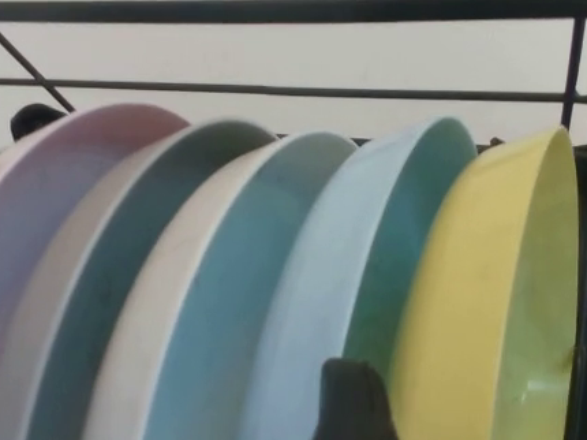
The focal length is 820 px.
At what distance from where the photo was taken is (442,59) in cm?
39.9

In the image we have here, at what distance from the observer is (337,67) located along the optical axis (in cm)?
41.8

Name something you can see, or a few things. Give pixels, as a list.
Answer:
- light-blue plate (313,320)

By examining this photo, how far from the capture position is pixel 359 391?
4.01 inches

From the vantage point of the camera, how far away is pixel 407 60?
40.6 cm
